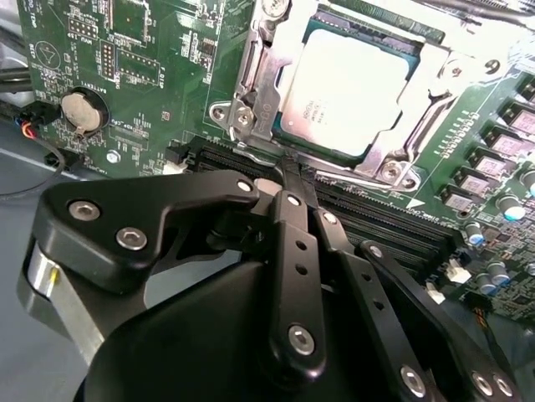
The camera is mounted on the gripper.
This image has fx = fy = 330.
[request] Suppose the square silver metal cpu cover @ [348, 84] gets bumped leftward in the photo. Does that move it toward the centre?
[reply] Yes.
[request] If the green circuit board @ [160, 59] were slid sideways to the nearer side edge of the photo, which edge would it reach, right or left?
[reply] Left.
